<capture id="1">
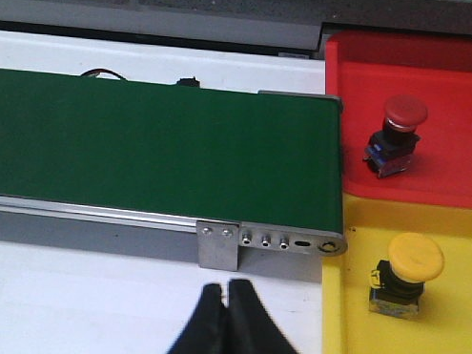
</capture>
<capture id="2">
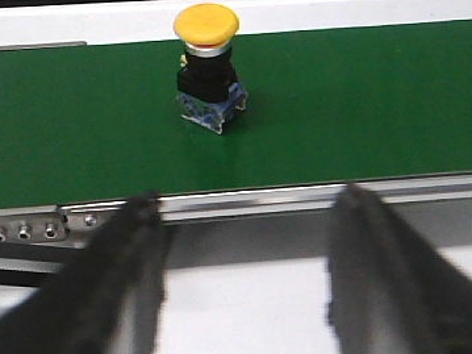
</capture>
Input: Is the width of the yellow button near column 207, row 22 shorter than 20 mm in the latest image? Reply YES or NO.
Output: NO
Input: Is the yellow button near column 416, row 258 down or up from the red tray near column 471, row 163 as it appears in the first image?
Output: Down
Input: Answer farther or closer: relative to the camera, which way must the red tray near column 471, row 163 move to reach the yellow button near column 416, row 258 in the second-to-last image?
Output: Closer
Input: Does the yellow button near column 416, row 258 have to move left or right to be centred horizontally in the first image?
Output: Left
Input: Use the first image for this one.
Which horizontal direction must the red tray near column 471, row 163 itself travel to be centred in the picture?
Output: Left
